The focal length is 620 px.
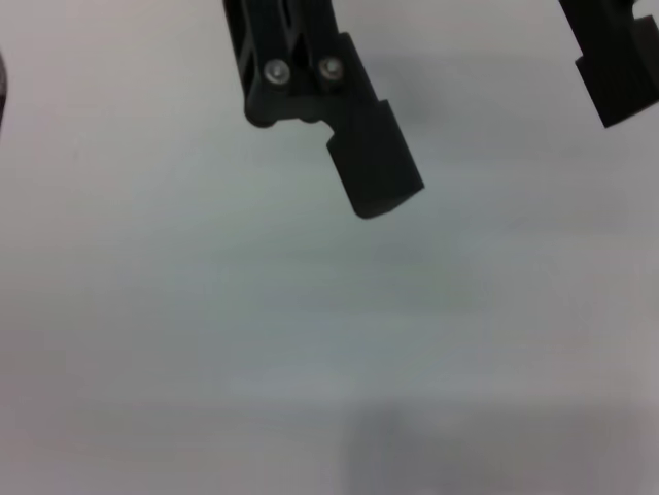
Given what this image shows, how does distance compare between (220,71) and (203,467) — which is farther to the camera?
(220,71)

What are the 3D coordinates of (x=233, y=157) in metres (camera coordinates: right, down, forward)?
(-0.039, -0.035, 0.238)

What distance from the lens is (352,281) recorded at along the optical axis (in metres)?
0.221

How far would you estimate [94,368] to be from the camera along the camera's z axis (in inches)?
8.37

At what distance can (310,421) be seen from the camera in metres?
0.205

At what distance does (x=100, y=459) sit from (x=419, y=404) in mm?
105

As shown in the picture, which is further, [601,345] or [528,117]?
[528,117]

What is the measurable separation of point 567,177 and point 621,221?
2.4 centimetres

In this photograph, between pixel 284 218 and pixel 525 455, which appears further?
pixel 284 218

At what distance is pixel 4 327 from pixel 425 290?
0.147 m

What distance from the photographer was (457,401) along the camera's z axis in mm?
206

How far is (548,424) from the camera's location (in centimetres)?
20.3

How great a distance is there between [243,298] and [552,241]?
0.366 feet

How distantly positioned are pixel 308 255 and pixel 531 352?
8.4 cm

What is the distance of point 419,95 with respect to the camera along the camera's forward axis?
0.245 metres

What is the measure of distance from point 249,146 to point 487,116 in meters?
0.092

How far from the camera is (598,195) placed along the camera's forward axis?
0.751 feet

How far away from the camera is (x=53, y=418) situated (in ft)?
0.681

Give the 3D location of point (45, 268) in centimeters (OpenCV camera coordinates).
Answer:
(-10.4, 0.7, 22.5)

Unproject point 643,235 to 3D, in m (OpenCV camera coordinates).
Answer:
(0.109, -0.005, 0.223)

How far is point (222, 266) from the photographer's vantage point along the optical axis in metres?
0.224
